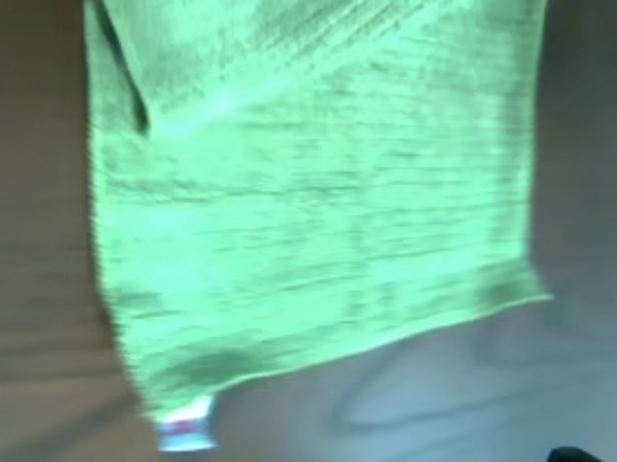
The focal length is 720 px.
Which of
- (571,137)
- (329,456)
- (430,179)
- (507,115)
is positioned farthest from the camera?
(571,137)

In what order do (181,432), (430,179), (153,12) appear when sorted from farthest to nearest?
(430,179), (181,432), (153,12)

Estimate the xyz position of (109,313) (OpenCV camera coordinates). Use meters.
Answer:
(-0.075, 0.031, 0.261)

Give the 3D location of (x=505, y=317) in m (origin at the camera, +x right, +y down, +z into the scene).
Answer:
(0.128, 0.058, 0.500)

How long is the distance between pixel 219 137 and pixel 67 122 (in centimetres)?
7.2

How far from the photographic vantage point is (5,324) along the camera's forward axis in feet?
0.752

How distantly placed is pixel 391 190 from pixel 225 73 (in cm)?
13.0

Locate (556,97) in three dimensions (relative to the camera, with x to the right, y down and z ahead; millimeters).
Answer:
(168, -92, 525)

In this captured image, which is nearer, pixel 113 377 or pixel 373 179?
pixel 113 377

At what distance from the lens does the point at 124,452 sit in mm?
272

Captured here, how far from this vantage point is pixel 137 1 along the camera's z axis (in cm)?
25.9

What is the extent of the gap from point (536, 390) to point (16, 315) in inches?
16.32

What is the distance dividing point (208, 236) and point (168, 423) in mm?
79

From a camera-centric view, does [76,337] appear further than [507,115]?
No

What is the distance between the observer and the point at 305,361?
35.0 centimetres

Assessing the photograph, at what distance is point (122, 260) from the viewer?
264mm

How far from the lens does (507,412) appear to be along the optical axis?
1.687 feet

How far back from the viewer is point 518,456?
0.535 meters

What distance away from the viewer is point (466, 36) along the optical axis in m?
0.433

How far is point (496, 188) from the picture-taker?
0.477 metres

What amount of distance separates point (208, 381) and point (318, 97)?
14.0 cm

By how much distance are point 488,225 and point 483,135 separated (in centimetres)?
5.7

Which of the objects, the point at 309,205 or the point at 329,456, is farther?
the point at 329,456
